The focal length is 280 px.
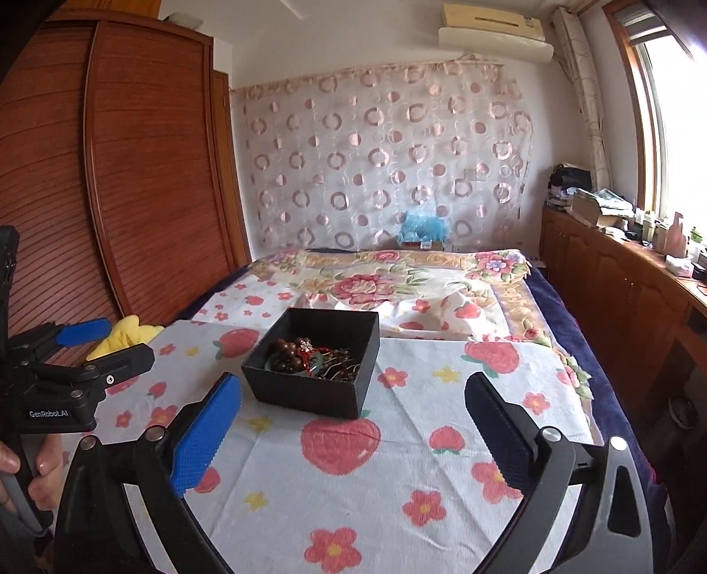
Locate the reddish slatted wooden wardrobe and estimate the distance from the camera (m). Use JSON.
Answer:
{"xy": [131, 176], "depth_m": 0.704}

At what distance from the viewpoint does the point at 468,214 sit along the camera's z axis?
1.90 m

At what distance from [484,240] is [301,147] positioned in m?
1.58

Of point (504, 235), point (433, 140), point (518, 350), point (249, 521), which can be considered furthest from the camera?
point (504, 235)

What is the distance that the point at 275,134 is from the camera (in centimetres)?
192.1

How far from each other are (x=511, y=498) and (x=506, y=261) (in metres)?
1.26

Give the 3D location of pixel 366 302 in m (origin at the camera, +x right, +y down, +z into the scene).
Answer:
(0.052, 0.058, 1.059)

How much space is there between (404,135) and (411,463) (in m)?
2.04

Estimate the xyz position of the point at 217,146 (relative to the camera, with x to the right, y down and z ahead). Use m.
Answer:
(-0.697, -0.735, 1.169)

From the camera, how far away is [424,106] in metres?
1.64

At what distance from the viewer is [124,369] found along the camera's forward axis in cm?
11.2

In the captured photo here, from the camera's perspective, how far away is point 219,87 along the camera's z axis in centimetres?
163.2

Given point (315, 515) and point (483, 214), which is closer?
point (315, 515)

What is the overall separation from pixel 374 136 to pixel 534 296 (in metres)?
1.54

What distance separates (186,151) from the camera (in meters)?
0.97

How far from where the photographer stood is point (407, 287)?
1134 millimetres

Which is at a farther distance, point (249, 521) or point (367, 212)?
point (367, 212)

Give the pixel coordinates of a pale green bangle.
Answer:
(318,360)

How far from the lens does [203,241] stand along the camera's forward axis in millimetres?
1161
